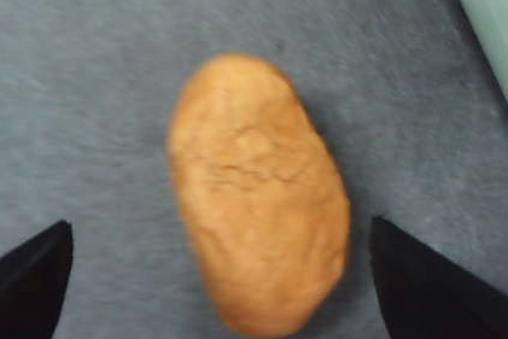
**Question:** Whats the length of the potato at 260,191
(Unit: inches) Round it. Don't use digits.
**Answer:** Three inches.

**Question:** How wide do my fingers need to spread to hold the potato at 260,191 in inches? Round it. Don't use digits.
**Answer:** Two inches.

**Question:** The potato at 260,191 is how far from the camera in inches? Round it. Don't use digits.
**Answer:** Six inches.

